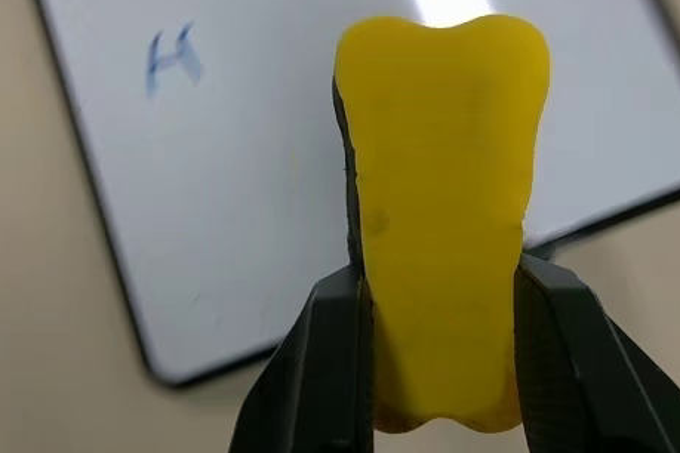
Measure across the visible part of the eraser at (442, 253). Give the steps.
Real span ≈ 6.1 cm
Edges: (442, 28), (442, 418)
Span in the image = 418 - 28 = 390 px
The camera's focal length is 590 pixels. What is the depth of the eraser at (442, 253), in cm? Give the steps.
Depth = focal length · real span / span in the image = 590 · 6.1 / 390 = 9.2 cm
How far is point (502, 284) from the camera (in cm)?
8.9
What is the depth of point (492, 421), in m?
0.090
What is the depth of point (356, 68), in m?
0.094
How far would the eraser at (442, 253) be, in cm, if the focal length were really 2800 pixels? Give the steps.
Depth = focal length · real span / span in the image = 2800 · 6.1 / 390 = 43.8 cm
